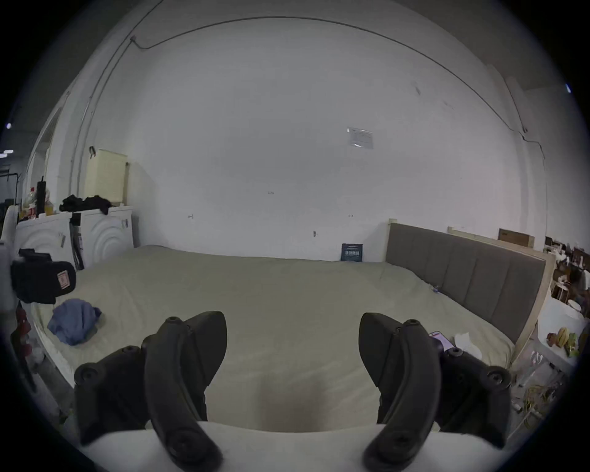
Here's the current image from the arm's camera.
camera-to-spot at (366, 207) distance ... 1280 millimetres
the spot at (352, 147) depth value ... 1204 millimetres
lens-to-spot at (183, 107) distance ... 1060 millimetres
